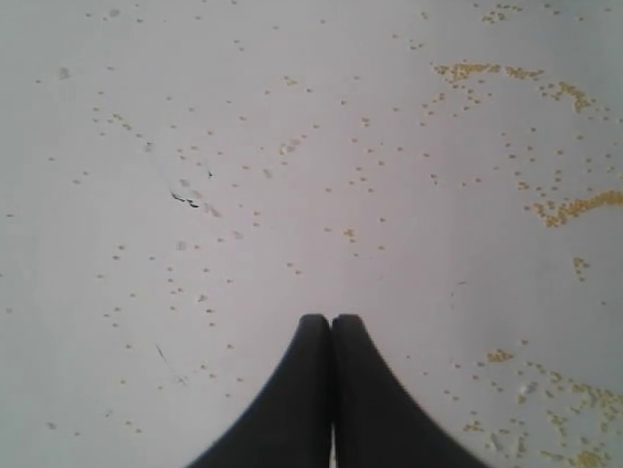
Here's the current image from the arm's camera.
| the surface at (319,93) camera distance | 248 mm |
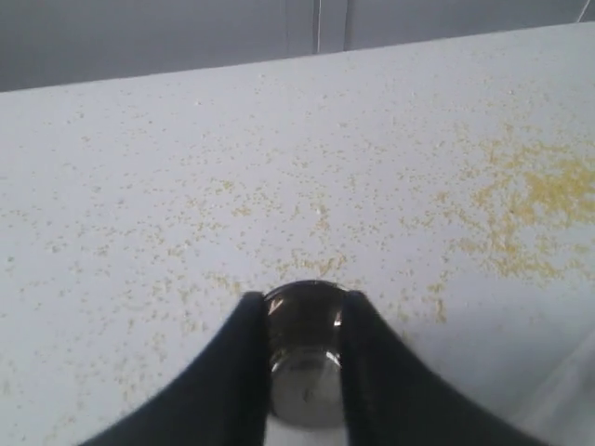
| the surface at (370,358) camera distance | 97 mm |
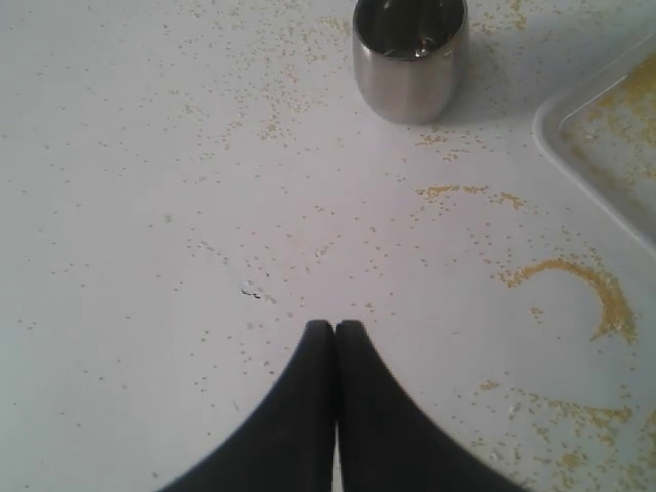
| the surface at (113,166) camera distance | 388 mm |
